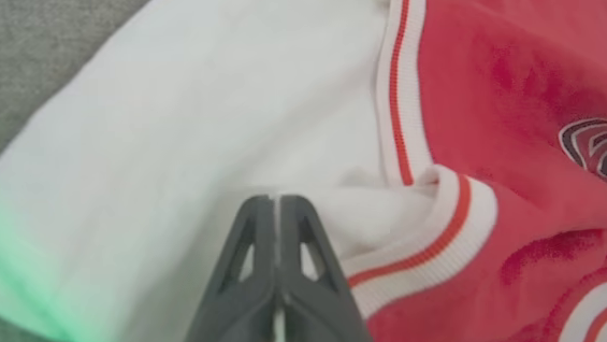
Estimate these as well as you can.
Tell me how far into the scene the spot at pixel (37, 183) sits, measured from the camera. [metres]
0.101 metres

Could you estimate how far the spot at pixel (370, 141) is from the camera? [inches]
5.9 inches

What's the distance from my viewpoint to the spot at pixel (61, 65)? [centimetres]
11.1 centimetres

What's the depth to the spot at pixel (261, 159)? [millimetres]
131 millimetres

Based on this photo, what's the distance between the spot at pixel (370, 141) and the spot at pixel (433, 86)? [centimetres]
3.2 centimetres

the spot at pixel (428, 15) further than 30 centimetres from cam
nope

